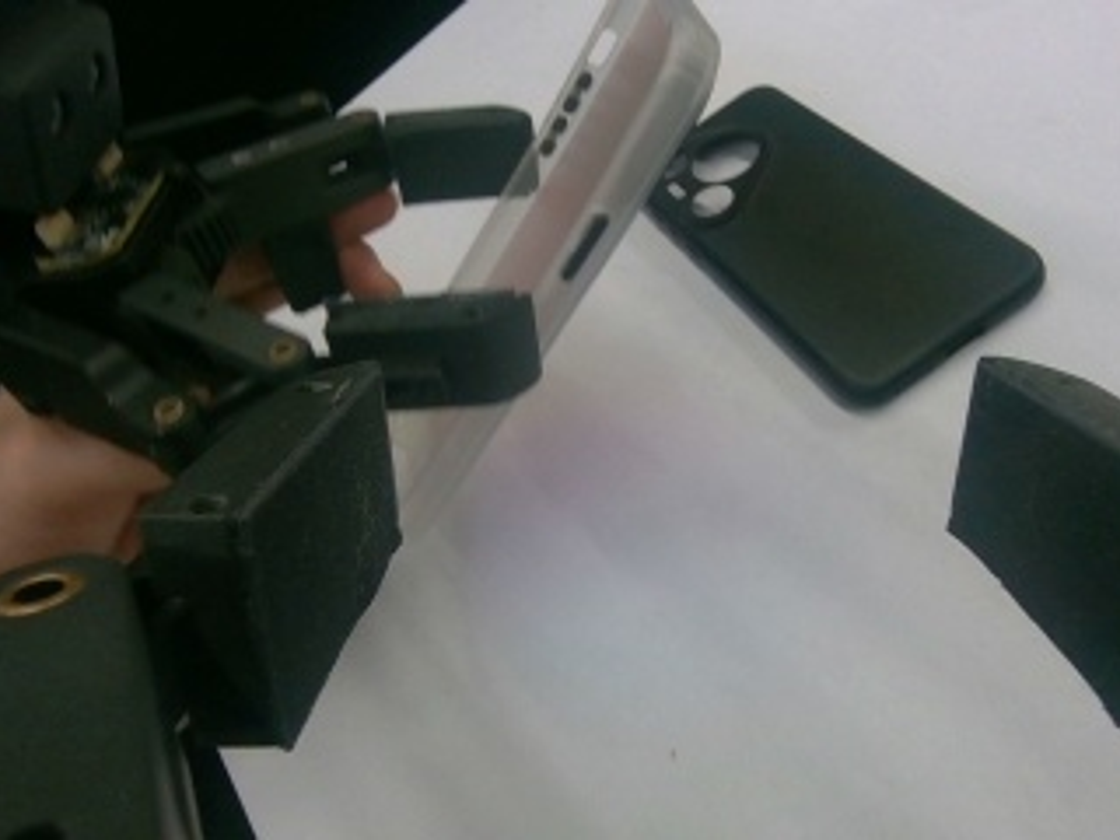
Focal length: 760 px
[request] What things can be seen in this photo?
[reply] There is a clear phone case, a black phone case, black gripper parts, part of a person's hand and a white surface.
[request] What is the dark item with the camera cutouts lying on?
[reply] A white surface
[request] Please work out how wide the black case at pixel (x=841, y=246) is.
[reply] ~78 mm
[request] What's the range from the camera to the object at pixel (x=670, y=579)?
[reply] ~235 mm
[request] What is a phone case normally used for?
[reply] It is used to protect a phone from scratches and drops.
